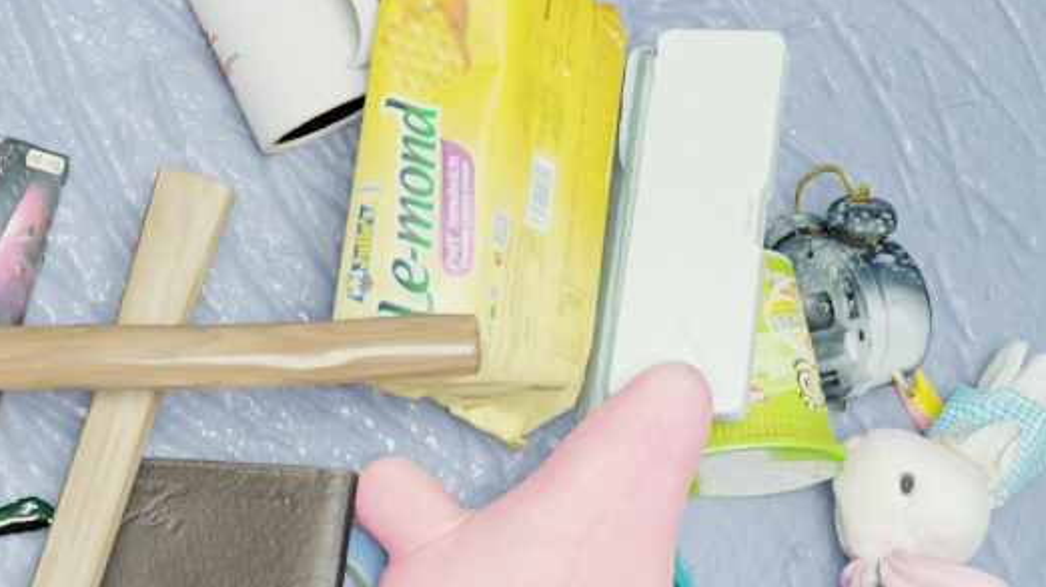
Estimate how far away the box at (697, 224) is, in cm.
91.2
